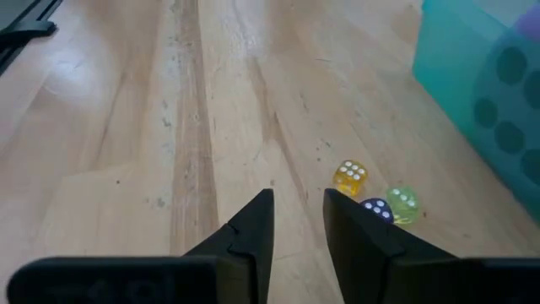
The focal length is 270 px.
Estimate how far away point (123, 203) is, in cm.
15.3
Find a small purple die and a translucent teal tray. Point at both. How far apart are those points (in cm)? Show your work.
Small purple die: at (375, 203), depth ≈ 13.0 cm
Translucent teal tray: at (477, 58), depth ≈ 14.8 cm
Difference across the image ≈ 9.8 cm
Depth difference = 14.8 - 13.0 = 1.8 cm
Distance = √(difference across the image² + depth difference²) = √(9.8² + 1.8²) = 10.0 cm
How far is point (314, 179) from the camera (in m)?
0.155
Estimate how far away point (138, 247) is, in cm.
13.5
